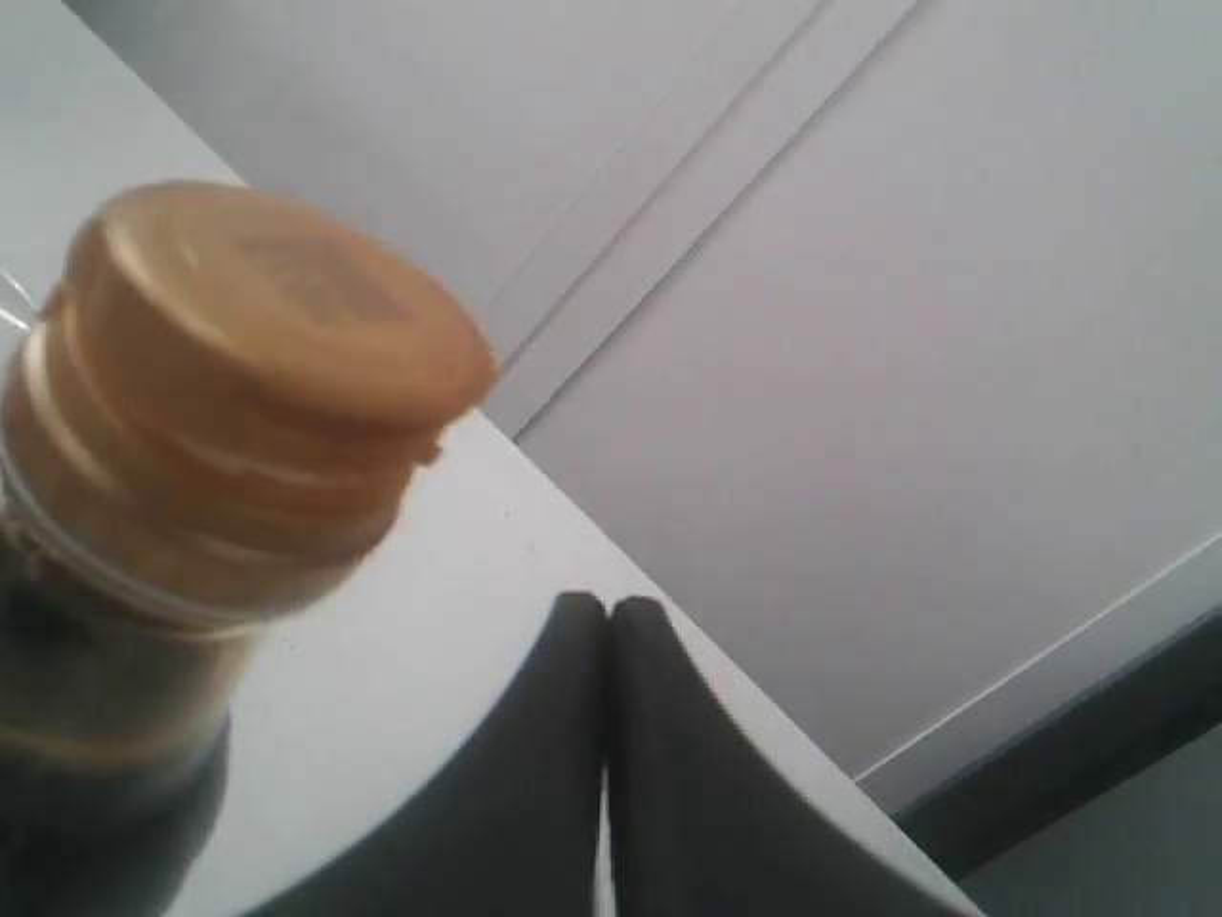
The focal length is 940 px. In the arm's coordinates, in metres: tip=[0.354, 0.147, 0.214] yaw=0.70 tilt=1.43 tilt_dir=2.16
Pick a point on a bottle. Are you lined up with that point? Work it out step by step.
Bottle: pixel (188, 507)
Spot straight below the gripper: below the picture
Offset right in the picture ≈ -0.052 m
Offset up in the picture ≈ -0.004 m
Picture right, in the arm's axes = (cos(yaw), sin(yaw)) = (cos(0.70), sin(0.70)) = (0.765, 0.644)
Picture up, in the arm's axes = (-sin(yaw), cos(yaw)) = (-0.644, 0.765)
Move = offset right × picture right + offset up × picture up = -0.052 × (0.765, 0.644) + (-0.004) × (-0.644, 0.765) = (-0.037, -0.037) m
New position = tip + move = (0.354, 0.147) + (-0.037, -0.037) = (0.317, 0.110) m
Length of the move = √((-0.037)² + (-0.037)²) = 0.052 m
Lined up (within 0.02 m)? 0.052 ≥ 0.02, so no
